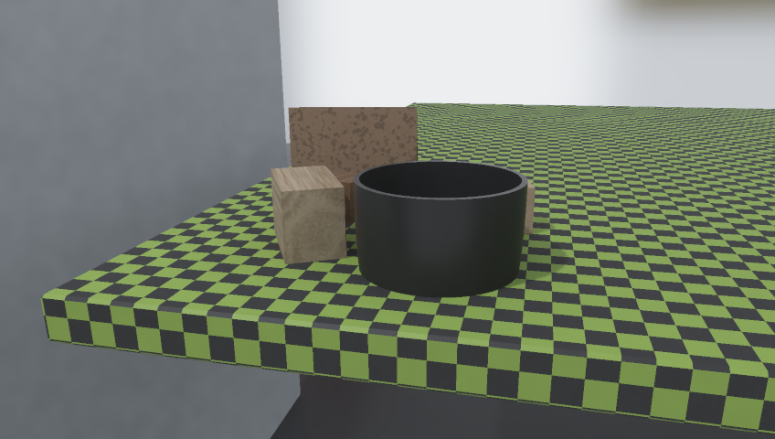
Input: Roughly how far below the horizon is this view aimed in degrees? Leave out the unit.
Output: 17
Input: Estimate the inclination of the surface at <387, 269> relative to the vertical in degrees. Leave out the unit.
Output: 4
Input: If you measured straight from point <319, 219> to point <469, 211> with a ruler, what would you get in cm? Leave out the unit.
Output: 10.4
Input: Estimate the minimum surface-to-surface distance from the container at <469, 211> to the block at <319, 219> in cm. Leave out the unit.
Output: 0.8
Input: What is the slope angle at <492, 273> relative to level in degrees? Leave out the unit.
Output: 86
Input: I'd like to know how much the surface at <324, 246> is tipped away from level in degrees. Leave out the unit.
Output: 90
